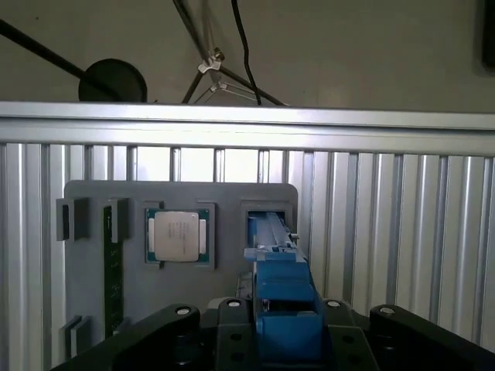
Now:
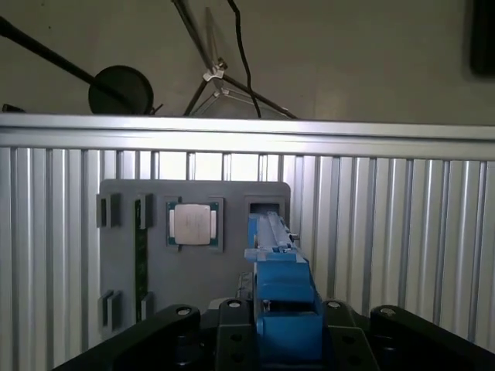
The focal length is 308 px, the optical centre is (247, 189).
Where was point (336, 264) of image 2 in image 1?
[352, 284]
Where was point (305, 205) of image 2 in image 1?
[316, 210]
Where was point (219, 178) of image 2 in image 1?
[210, 180]
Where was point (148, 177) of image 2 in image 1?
[123, 178]
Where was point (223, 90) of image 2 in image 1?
[220, 84]
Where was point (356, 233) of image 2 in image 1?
[378, 245]
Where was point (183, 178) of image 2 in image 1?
[167, 179]
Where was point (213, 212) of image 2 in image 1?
[203, 221]
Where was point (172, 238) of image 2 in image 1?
[152, 253]
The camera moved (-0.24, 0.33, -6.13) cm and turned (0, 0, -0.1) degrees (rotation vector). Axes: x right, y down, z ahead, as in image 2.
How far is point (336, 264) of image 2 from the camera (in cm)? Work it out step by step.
Match in image 1: (352, 284)
Lens distortion: small
With the camera's turn undone = (352, 284) rotated by (0, 0, 0.1) degrees = (352, 284)
Shift in y = 284 − 264 = 20 px
Pixels from centre = 284 − 189 = 95 px
Depth = (focal length × move down − pixels from centre × move ahead) ÷ shift = (308 × 0.33 − 95 × (-6.13)) ÷ 20 = (101.64 − (-582.35)) ÷ 20 = 683.99 ÷ 20 = 34.2 cm
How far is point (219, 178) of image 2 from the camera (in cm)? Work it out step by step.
Match in image 1: (210, 180)
Lens distortion: small
With the camera's turn undone = (210, 180) rotated by (0, 0, 0.1) degrees = (210, 180)
Shift in x = 210 − 219 = -9 px, too small to triangulate
Estimated depth ≈ 33.6 cm
